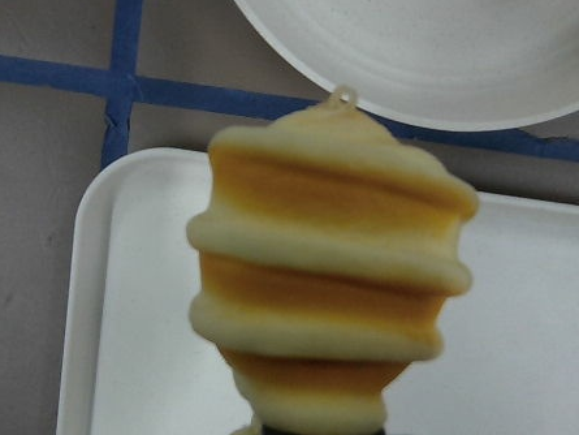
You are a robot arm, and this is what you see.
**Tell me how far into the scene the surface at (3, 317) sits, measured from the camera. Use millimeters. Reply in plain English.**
Looking through the camera, the surface at (3, 317) is about 243 mm away.

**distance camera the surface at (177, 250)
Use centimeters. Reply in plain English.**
The surface at (177, 250) sits 24 cm from the camera.

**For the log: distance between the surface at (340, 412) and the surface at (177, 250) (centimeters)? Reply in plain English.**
The Euclidean distance from the surface at (340, 412) to the surface at (177, 250) measures 13 cm.

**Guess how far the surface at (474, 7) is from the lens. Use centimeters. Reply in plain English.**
The surface at (474, 7) is at a depth of 22 cm.

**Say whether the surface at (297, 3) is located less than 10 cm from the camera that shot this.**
no

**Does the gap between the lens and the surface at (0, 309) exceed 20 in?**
no

